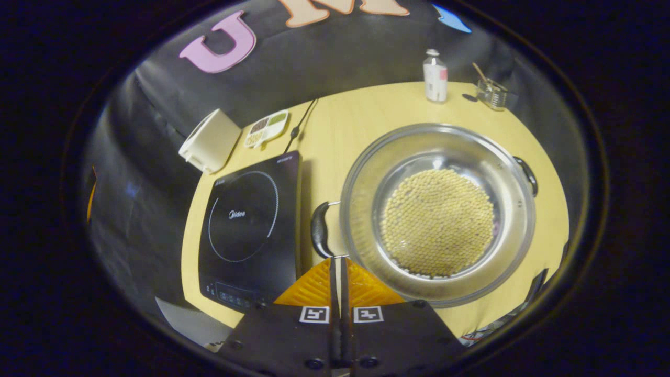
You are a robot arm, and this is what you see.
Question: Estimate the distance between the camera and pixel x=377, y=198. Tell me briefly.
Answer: Looks like 10.0 in.

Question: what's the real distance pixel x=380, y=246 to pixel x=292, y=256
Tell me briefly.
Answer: approx 4.9 in

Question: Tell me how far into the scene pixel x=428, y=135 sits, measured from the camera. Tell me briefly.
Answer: Somewhere near 8.6 in.

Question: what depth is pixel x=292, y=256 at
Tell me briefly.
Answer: Roughly 8.4 in from the viewpoint.

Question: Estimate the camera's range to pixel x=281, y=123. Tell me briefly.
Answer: Around 18.5 in.

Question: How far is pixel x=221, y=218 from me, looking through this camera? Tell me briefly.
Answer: About 11.2 in.

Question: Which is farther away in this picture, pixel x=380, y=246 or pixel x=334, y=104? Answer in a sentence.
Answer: Pixel x=334, y=104 is more distant.

